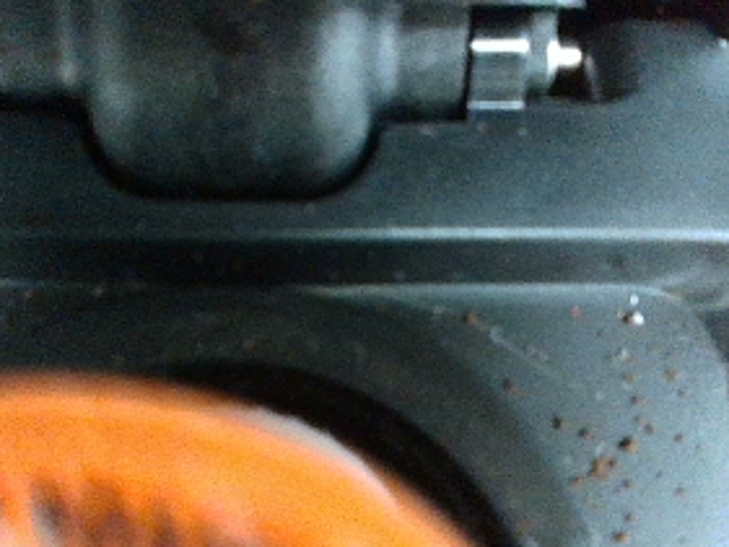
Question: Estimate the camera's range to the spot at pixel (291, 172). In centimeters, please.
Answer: 6.2 centimeters

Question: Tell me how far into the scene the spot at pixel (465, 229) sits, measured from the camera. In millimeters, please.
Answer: 63 millimeters

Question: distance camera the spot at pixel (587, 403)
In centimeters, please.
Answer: 6.9 centimeters

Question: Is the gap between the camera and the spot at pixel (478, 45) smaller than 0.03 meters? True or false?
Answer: false

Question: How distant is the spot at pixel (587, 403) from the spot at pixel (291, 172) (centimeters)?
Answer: 3.2 centimeters

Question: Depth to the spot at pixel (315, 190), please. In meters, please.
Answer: 0.063 meters

